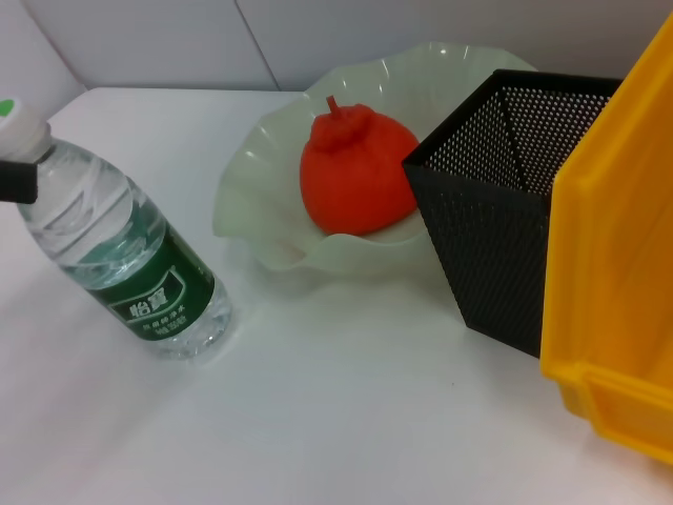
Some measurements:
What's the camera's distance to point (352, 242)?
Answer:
I'd estimate 0.327 meters.
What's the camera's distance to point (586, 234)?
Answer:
I'd estimate 0.211 meters.
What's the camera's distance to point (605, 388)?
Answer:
I'd estimate 0.216 meters.
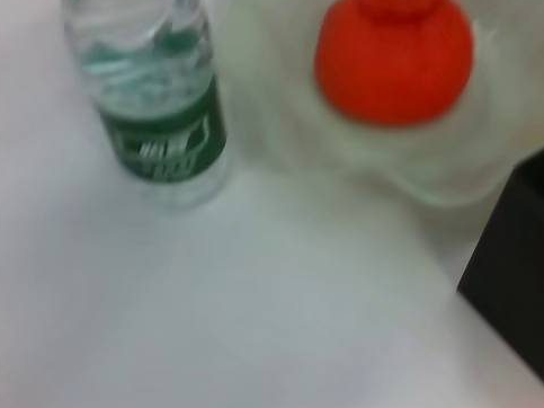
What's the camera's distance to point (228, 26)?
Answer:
I'd estimate 0.365 meters.
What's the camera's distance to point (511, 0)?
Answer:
I'd estimate 0.407 meters.
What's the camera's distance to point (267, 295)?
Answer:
I'd estimate 0.339 meters.
